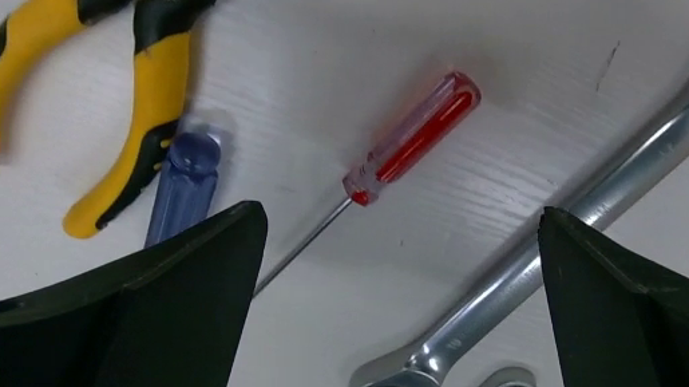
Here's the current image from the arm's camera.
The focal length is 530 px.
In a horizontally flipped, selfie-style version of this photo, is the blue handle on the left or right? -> Right.
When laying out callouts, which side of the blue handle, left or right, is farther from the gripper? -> Left.
